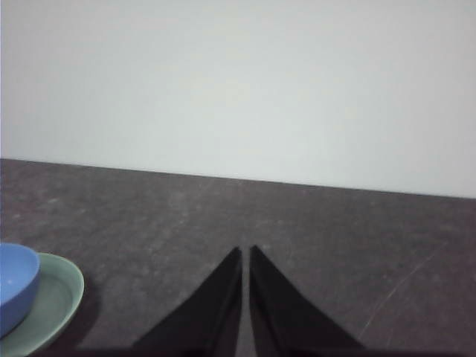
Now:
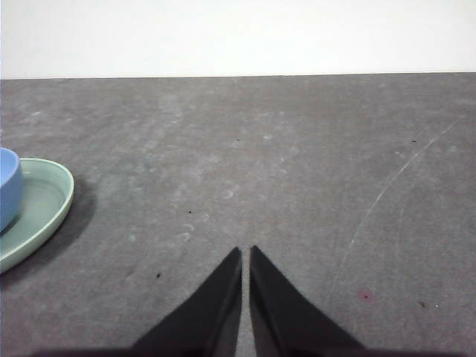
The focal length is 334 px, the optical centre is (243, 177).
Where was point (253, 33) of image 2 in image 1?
[259, 145]
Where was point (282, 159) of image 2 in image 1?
hidden
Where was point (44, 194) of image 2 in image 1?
[53, 291]
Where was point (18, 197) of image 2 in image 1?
[32, 297]
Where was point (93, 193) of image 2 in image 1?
[98, 293]
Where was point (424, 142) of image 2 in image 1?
[410, 268]
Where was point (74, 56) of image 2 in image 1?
[96, 148]
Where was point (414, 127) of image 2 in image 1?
[401, 250]
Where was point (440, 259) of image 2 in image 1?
out of view
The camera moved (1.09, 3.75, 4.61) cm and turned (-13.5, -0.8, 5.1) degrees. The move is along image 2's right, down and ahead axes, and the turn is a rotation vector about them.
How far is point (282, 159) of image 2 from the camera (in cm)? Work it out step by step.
Match in image 1: hidden, so can't triangulate
Depth by eye ~ 41.2 cm
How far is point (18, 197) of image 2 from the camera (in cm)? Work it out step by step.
Match in image 1: (32, 297)
Lens distortion: small
With the camera's turn undone = (32, 297) rotated by (13.5, 0.8, -5.1) degrees = (58, 230)
Disparity in x = 58 - 18 = 40 px
Pixels from centre = 58 - 243 = -185 px
Depth = (focal length * move right - pixels from centre * move ahead) / disparity = (334 * 1.09 - (-185) * 4.61) / 40 = (364.06 - (-852.85)) / 40 = 1216.91 / 40 = 30.4 cm
